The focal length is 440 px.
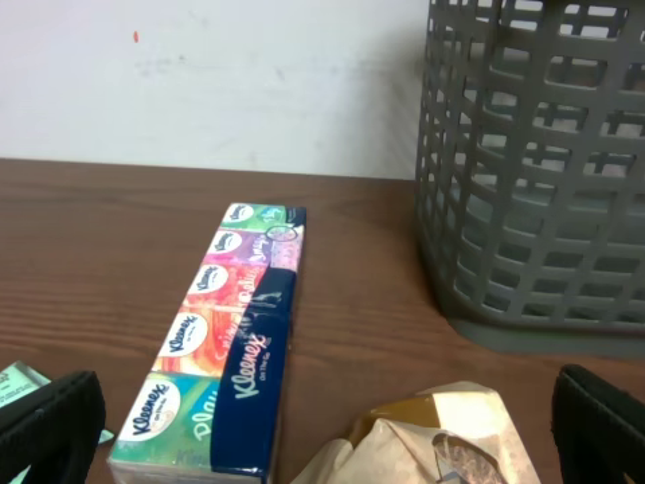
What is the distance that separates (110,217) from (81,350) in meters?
0.21

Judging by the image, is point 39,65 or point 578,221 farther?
point 39,65

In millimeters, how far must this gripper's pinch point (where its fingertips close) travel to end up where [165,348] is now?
180

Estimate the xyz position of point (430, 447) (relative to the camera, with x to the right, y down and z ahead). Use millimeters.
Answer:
(49, 93, 199)

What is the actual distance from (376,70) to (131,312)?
1.320 ft

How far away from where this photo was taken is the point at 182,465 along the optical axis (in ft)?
0.64

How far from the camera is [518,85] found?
0.24 metres

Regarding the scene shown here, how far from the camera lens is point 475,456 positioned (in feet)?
0.74

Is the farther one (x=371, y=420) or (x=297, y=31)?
(x=297, y=31)

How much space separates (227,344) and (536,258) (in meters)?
0.20

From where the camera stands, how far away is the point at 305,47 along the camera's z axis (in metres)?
0.53

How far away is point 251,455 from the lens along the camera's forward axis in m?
0.20

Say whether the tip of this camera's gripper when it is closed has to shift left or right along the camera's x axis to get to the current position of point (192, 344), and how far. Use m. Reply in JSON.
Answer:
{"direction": "left", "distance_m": 0.073}

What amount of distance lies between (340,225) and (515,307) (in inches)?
9.33

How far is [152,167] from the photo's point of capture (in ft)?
1.97

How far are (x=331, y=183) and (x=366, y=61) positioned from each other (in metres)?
0.16

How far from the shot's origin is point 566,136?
0.23 m

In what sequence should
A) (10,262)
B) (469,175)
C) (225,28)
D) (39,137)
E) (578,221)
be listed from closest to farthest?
(578,221), (469,175), (10,262), (225,28), (39,137)

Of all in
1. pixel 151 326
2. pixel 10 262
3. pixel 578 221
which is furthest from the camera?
pixel 10 262

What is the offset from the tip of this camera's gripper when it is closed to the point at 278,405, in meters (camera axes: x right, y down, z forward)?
(-0.020, 0.053, 0.137)

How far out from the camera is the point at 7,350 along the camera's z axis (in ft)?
1.01

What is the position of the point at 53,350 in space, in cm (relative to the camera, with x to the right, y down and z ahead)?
(-19.7, 7.9, 31.1)

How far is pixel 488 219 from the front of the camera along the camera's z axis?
30.8 cm

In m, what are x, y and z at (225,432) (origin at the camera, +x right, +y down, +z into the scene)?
(-0.047, 0.092, 0.209)

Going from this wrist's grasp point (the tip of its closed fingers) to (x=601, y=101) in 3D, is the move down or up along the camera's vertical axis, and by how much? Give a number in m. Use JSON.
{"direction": "up", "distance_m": 0.104}

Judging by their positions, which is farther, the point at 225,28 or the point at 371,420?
the point at 225,28

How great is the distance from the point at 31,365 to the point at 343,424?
22.0 centimetres
